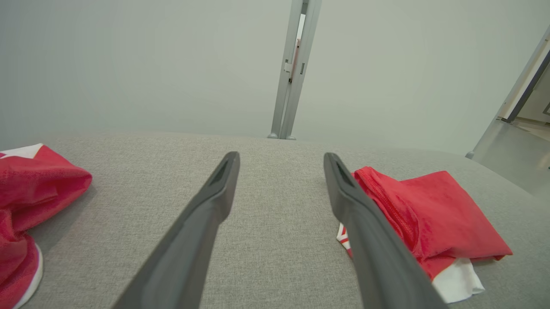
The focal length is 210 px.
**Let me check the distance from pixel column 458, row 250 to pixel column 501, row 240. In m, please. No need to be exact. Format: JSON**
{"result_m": 0.09}

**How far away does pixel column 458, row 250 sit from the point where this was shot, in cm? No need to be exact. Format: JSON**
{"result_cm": 22}

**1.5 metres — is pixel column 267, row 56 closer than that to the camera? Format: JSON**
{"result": true}

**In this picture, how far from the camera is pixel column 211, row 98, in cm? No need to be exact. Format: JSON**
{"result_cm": 70}

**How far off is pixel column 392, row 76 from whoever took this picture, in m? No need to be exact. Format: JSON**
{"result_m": 0.75}

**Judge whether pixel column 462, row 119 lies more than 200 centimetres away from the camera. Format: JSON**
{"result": false}

